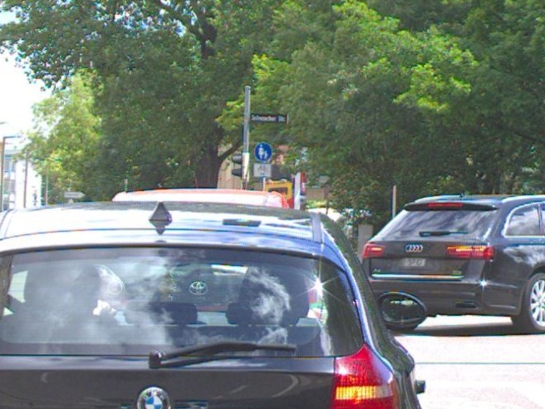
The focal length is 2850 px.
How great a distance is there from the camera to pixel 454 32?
6039cm

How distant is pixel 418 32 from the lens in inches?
2365

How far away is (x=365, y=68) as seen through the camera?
6461 cm

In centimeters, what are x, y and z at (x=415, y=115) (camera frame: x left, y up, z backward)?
(-320, 197, -6347)

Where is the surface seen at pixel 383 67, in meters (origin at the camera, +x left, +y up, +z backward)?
(-2.41, 2.95, -62.02)

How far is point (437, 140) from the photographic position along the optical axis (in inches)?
2607

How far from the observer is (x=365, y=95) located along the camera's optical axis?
65814mm

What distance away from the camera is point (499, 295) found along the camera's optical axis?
2852cm

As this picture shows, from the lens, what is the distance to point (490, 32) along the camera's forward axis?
6424 cm

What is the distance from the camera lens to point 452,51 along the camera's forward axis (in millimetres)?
59858

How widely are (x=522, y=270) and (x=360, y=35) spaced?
3823 centimetres

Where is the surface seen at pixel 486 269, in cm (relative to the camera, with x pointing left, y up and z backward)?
(-215, -66, -2871)

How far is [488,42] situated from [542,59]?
5.83ft

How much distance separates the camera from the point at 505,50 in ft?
198
